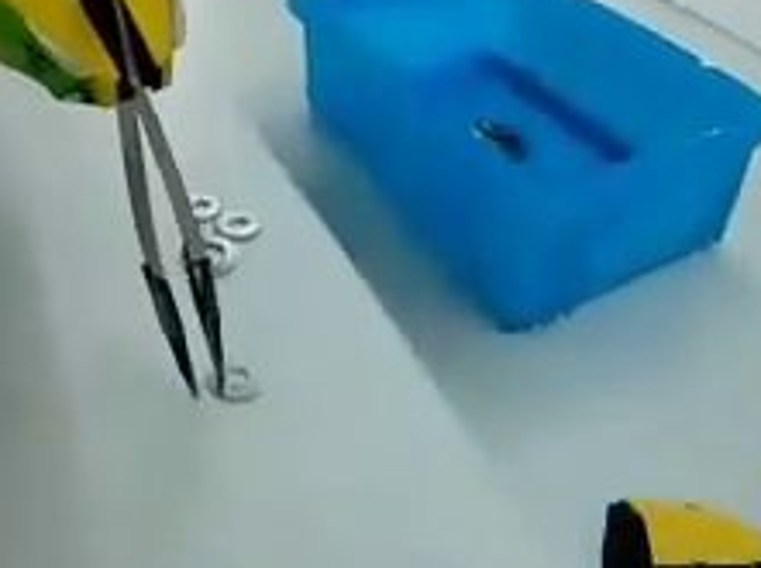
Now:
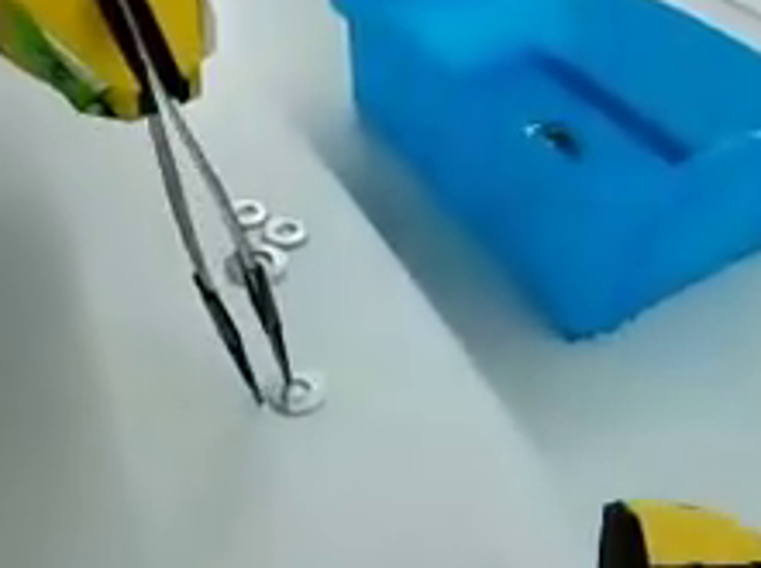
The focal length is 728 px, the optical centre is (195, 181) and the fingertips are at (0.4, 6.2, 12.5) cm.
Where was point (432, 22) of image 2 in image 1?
[386, 26]
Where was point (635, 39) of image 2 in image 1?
[585, 46]
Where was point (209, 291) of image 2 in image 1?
[158, 282]
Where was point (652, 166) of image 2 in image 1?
[595, 167]
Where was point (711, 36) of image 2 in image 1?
[659, 44]
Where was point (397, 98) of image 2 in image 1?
[349, 98]
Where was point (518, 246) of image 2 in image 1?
[460, 241]
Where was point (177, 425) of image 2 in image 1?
[133, 414]
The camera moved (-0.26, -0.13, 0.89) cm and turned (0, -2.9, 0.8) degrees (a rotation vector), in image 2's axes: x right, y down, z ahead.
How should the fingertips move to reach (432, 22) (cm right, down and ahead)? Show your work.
Same point in image 1: (386, 26)
Lens distortion: too large to triangulate
Estimated depth ≈ 29.5 cm
Right of the camera ≈ 10.1 cm
Down from the camera ≈ -6.8 cm
Offset = (right, down, depth) - fingertips = (10.1, -6.8, 29.5) - (0.4, 6.2, 12.5) = (9.7, -13.0, 17.0) cm
Would the fingertips close on that exact spot? no
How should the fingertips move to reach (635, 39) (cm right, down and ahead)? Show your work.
Same point in image 1: (585, 46)
Lens distortion: too large to triangulate
Estimated depth ≈ 25.7 cm
Right of the camera ≈ 18.2 cm
Down from the camera ≈ -5.9 cm
Offset = (right, down, depth) - fingertips = (18.2, -5.9, 25.7) - (0.4, 6.2, 12.5) = (17.8, -12.1, 13.2) cm
Would the fingertips close on that exact spot? no
